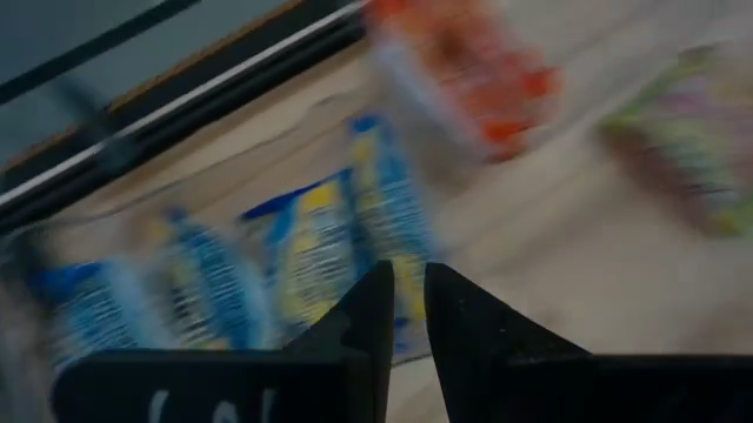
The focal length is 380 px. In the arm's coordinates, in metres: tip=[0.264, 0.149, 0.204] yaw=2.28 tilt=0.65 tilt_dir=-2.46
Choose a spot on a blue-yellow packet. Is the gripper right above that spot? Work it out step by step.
Blue-yellow packet: at (391, 216)
Spot straight below the gripper: (387, 315)
Gap right in the image: about -0.001 m
Gap up in the image: about 0.055 m
Image right, in the arm's axes = (cos(yaw), sin(yaw)) = (cos(2.28), sin(2.28)) = (-0.651, 0.759)
Image up, in the arm's axes = (-sin(yaw), cos(yaw)) = (-0.759, -0.651)
Move = gap right * image right + gap up * image up = -0.001 * (-0.651, 0.759) + 0.055 * (-0.759, -0.651) = (-0.041, -0.037) m
Goal = tip + move = (0.264, 0.149) + (-0.041, -0.037) = (0.223, 0.112) m
Length of the move = sqrt((-0.041)^2 + (-0.037)^2) = 0.055 m
Lined up (within 0.02 m)? 0.055 >= 0.02, so no
